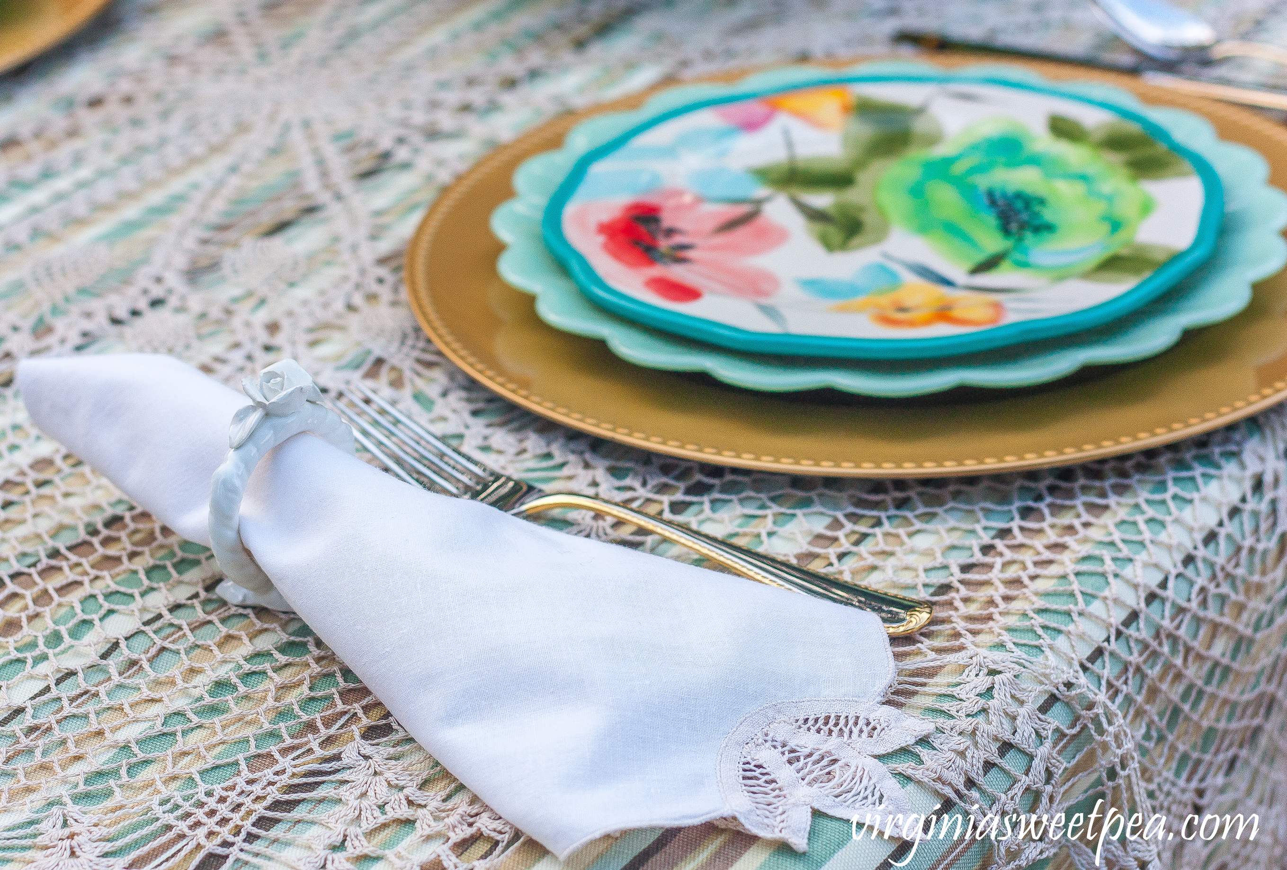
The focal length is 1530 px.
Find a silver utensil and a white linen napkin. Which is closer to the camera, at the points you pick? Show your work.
Silver utensil: pixel (525, 502), depth: about 43.6 cm
White linen napkin: pixel (520, 631), depth: about 37.1 cm
Depths: 37.1 < 43.6
Closer: white linen napkin
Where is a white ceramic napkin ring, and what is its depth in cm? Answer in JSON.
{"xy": [251, 444], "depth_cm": 39.4}
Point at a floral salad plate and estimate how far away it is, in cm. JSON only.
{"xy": [883, 217], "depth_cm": 54.8}
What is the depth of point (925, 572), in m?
0.42
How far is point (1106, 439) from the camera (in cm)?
43.3
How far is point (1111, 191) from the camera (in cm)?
53.5
